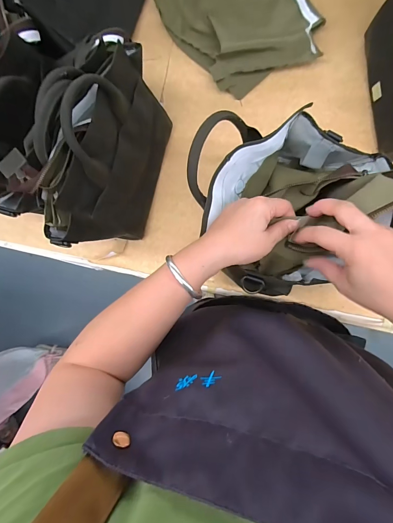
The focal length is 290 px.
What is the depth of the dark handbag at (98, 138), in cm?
44.8
